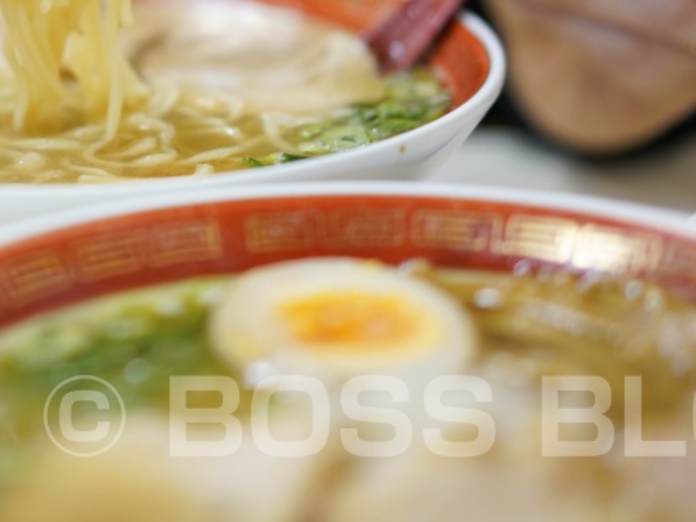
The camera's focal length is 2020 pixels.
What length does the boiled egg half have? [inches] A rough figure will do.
2
